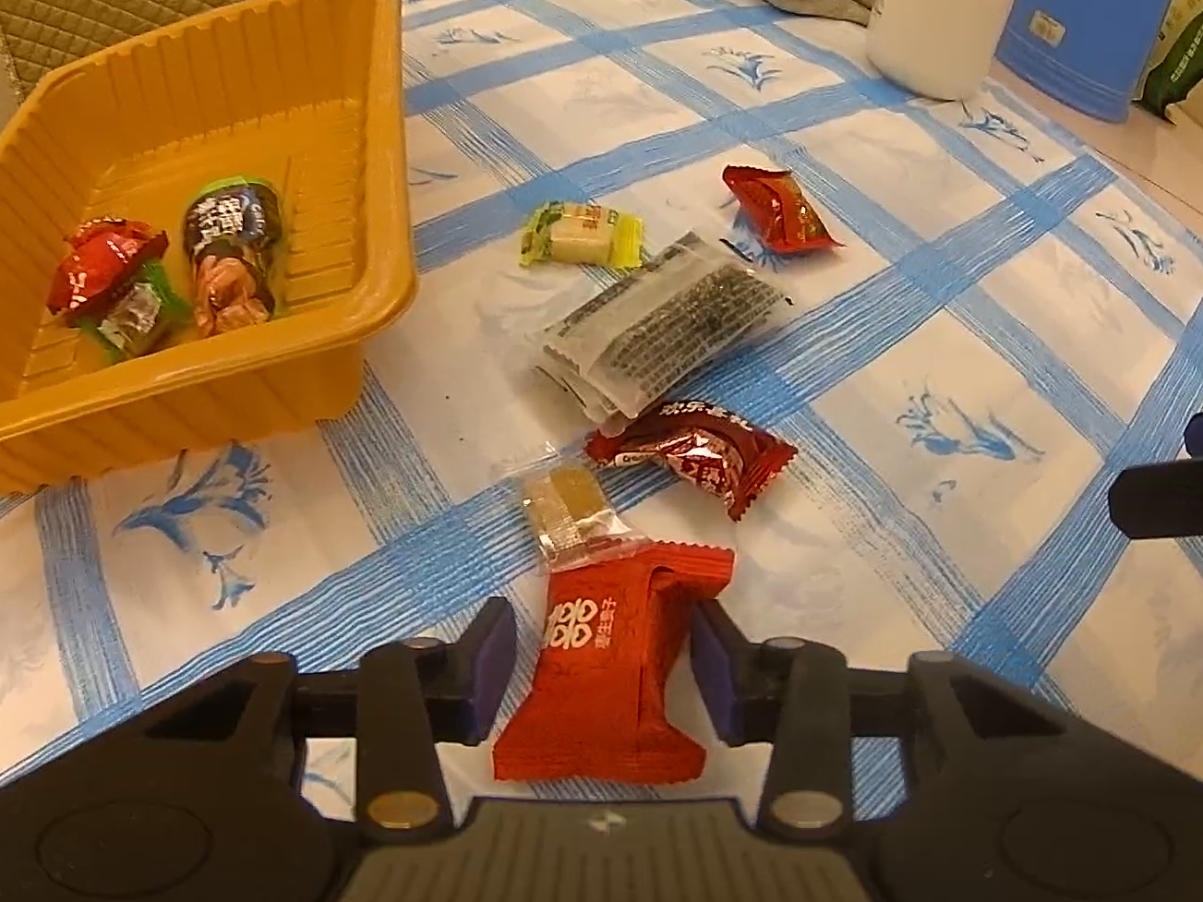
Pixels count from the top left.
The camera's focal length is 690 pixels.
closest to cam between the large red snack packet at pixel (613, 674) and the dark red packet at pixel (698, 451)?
It's the large red snack packet.

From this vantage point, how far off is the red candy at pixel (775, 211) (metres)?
Its depth is about 0.249 metres.

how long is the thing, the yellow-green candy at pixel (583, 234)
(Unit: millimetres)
I make the yellow-green candy at pixel (583, 234) about 46 millimetres.

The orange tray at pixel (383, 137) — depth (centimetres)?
I'd estimate 18.5 centimetres.

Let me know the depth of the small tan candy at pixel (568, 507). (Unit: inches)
Around 7.1 inches.

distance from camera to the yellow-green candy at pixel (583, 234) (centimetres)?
It's 24.2 centimetres away.

